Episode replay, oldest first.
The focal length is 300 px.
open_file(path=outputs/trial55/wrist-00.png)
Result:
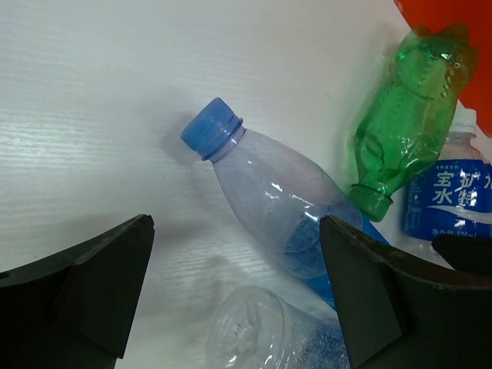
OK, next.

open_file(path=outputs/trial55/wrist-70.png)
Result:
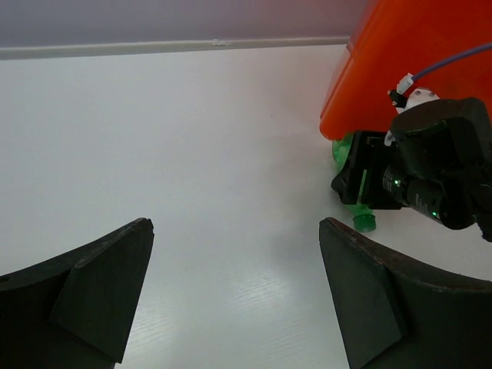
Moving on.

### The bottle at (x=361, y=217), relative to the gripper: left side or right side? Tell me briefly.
right

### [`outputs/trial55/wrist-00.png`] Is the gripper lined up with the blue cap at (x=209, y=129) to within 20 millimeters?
nope

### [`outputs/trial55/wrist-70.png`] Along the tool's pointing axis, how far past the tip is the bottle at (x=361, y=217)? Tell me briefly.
Close to 164 millimeters.

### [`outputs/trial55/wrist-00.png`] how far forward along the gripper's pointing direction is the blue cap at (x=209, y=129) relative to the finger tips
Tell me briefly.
About 38 millimeters.

